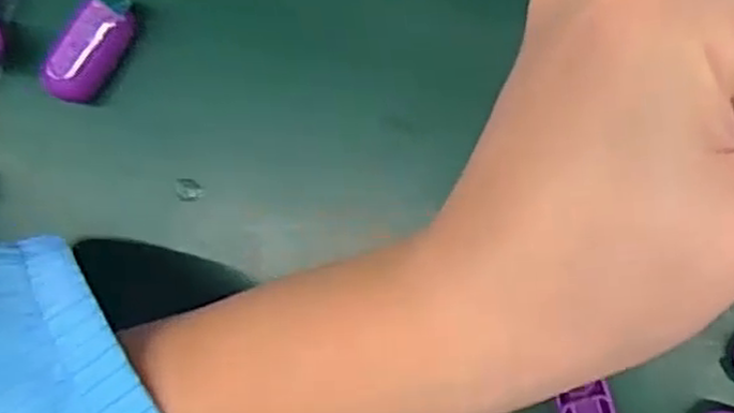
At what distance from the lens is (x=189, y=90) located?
0.25m

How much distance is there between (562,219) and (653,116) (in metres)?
0.02

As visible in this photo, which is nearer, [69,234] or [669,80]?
[669,80]

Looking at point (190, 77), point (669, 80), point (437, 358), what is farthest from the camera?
point (190, 77)

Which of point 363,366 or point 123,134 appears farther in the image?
point 123,134

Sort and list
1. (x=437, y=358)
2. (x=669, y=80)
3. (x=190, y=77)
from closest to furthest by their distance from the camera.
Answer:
1. (x=669, y=80)
2. (x=437, y=358)
3. (x=190, y=77)

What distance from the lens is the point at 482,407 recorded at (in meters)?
0.15

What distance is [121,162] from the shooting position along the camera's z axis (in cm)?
25.0

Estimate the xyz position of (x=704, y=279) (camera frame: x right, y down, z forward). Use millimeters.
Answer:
(62, 13, 136)

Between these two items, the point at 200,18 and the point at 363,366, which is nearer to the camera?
the point at 363,366

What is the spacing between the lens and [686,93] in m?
0.13

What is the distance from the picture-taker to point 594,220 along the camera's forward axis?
0.14 metres

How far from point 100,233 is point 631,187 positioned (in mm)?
170

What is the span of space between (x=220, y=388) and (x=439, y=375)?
0.05 m

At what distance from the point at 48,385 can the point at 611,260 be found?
117 mm

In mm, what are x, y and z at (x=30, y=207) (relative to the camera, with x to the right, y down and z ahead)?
(-102, 1, 257)

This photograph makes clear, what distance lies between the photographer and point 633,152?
0.13 metres

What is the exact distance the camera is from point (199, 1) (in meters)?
0.25

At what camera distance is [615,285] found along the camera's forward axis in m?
0.14

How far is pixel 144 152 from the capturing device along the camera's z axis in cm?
25.0

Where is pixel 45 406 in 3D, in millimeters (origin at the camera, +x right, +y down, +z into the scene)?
(-65, 41, 167)

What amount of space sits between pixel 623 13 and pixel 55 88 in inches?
6.92

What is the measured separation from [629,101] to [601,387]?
0.340 feet
